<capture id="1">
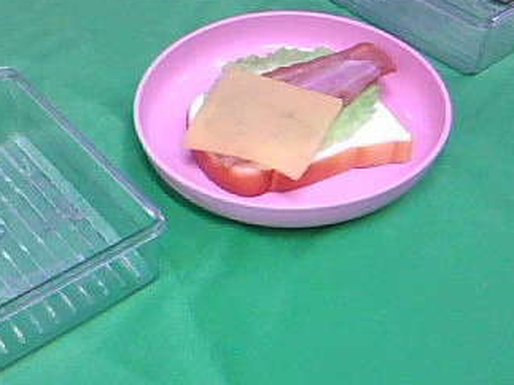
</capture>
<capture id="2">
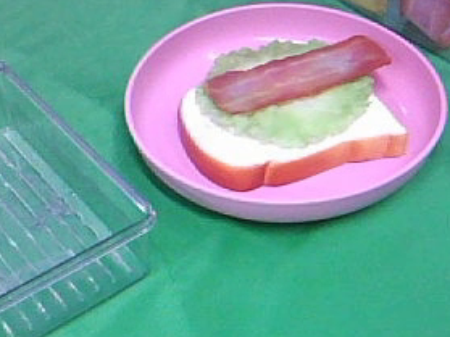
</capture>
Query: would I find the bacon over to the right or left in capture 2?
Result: right
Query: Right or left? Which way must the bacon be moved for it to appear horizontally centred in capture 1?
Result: left
